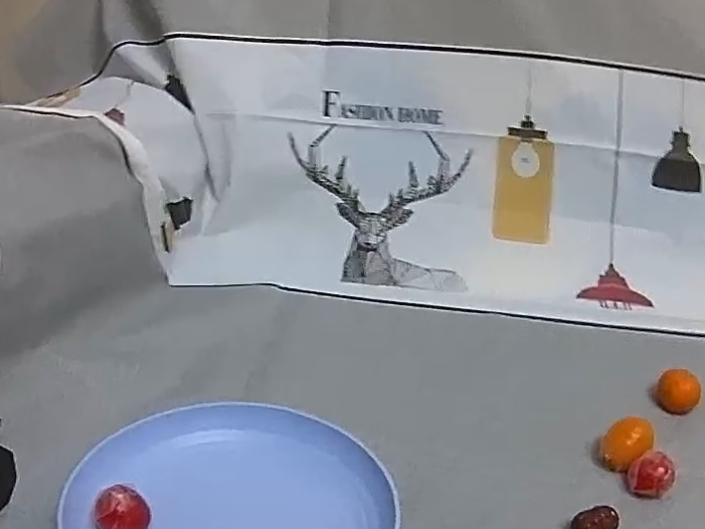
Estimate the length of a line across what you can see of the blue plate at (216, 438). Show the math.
Physical size: about 19.9 cm
Edge pixels: (56, 524), (399, 524)
Size in the image = 399 - 56 = 343 px
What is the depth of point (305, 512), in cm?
44.6
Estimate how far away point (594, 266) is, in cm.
70.7
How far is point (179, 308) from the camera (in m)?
0.673
